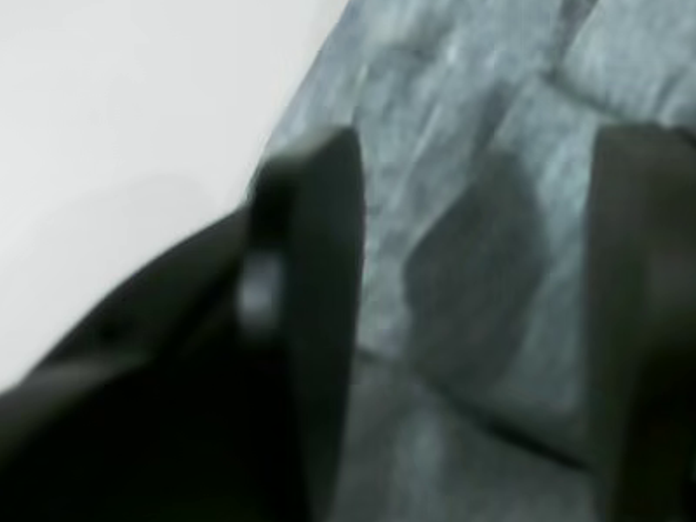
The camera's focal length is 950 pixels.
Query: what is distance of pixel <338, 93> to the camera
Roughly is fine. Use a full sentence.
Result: The estimated depth of pixel <338, 93> from the camera is 20 centimeters.
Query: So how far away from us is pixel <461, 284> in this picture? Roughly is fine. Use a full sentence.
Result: Pixel <461, 284> sits 20 centimeters from the camera.
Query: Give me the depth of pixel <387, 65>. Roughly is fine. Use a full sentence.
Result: Pixel <387, 65> lies at roughly 20 centimeters from the camera.
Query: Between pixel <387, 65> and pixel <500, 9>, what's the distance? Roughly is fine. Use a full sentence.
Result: Measured point to point, pixel <387, 65> and pixel <500, 9> are 3 centimeters apart.
